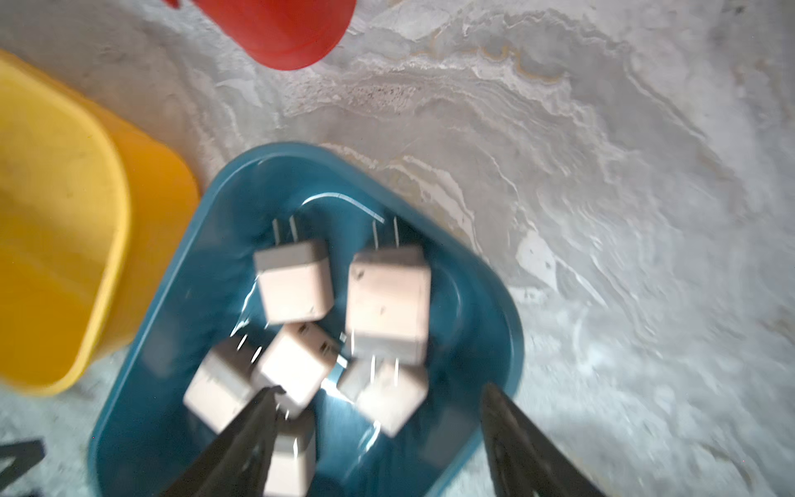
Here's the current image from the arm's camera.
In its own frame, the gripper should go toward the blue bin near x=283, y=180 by 0.058 m left and 0.049 m up.
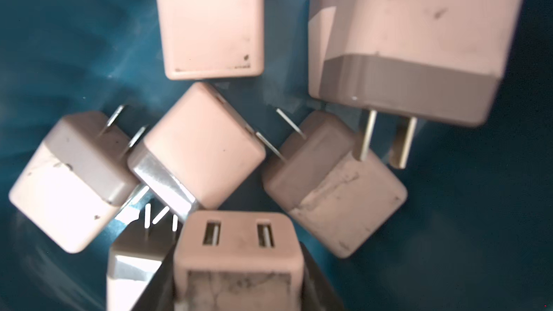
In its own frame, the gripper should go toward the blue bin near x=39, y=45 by 0.077 m left and 0.073 m up.
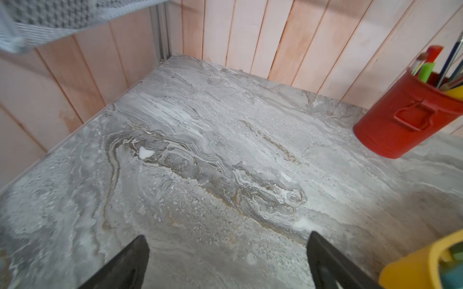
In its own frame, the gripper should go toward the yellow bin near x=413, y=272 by 0.149 m right and 0.053 m down.
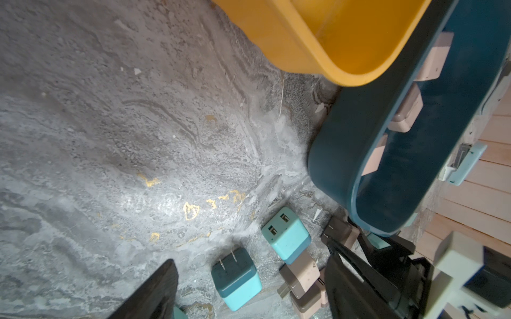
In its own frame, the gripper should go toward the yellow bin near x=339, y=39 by 0.071 m right and 0.106 m up.
